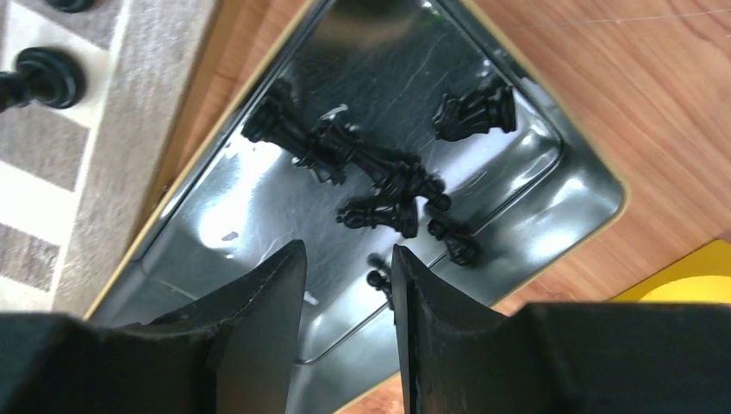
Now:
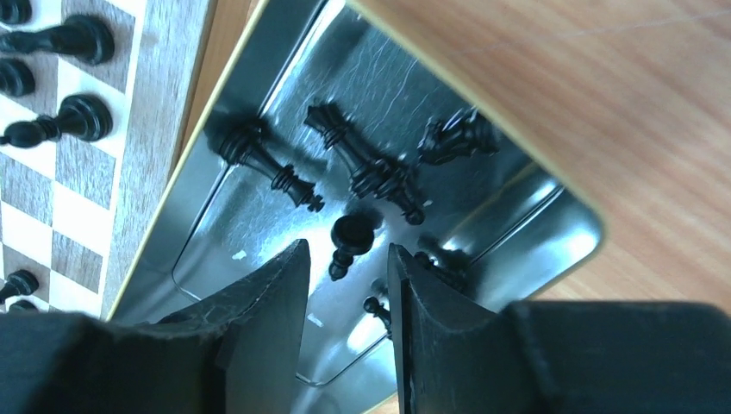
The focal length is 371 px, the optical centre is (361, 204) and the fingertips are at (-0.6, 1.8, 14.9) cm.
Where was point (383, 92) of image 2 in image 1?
[404, 67]
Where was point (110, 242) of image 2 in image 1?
[72, 230]
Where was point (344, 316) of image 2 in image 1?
[340, 290]
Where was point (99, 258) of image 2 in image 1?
[54, 249]
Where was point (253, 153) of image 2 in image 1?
[279, 131]
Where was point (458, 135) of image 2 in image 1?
[481, 112]
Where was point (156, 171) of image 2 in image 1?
[145, 145]
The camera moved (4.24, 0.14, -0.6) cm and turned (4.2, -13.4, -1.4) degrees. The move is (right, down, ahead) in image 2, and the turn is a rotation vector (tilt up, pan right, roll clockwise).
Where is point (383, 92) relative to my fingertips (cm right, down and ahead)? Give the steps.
In image 1: (404, 67)
Lens distortion: small
Corrected for the turn = (404, 67) rotated by (-4.2, 13.4, 1.4) degrees = (497, 93)
Disparity in x = 497 − 383 = 114 px
Pixels from centre = 497 − 361 = 136 px
Depth = (focal length × move right − pixels from centre × move ahead) / disparity = (371 × 4.24 − 136 × (-0.6)) / 114 = (1573.04 − (-81.6)) / 114 = 1654.64 / 114 = 14.5 cm
Right of the camera = (x − centre x) × depth / focal length = (383 − 361) × 14.5 / 371 = 0.9 cm
Down from the camera = (y − centre y) × depth / focal length = (92 − 204) × 14.5 / 371 = -4.4 cm
Offset = (right, down, depth) − fingertips = (0.9, -4.4, 14.5) − (-0.6, 1.8, 14.9) = (1.5, -6.2, -0.4) cm
Between the fingers? no
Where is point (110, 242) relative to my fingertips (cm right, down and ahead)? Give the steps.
In image 1: (72, 230)
Lens distortion: small
Corrected for the turn = (72, 230) rotated by (-4.2, 13.4, 1.4) degrees = (190, 247)
Disparity in x = 190 − 110 = 80 px
Pixels from centre = 190 − 361 = -171 px
Depth = (focal length × move right − pixels from centre × move ahead) / disparity = (371 × 4.24 − (-171) × (-0.6)) / 80 = (1573.04 − 102.6) / 80 = 1470.44 / 80 = 18.4 cm
Right of the camera ≈ -12.6 cm
Down from the camera ≈ 1.9 cm
Offset = (right, down, depth) − fingertips = (-12.6, 1.9, 18.4) − (-0.6, 1.8, 14.9) = (-12.0, 0.1, 3.5) cm
Between the fingers? no
